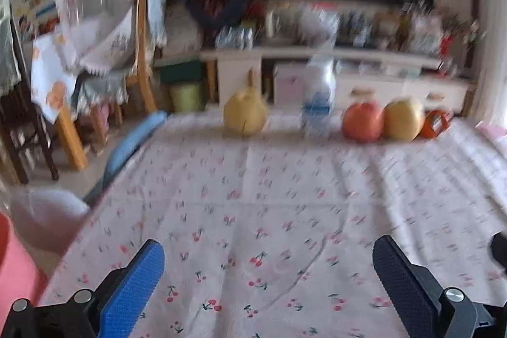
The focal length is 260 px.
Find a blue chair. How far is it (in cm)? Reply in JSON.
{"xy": [132, 149], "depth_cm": 43.0}
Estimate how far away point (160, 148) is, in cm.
43.8
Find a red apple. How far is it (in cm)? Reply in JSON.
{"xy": [362, 122], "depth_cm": 40.6}
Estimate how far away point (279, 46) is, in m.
1.315
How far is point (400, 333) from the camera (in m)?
0.168
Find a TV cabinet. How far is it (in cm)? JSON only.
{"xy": [348, 77], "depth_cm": 135.8}
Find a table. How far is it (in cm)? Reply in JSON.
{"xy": [272, 213], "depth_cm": 30.2}
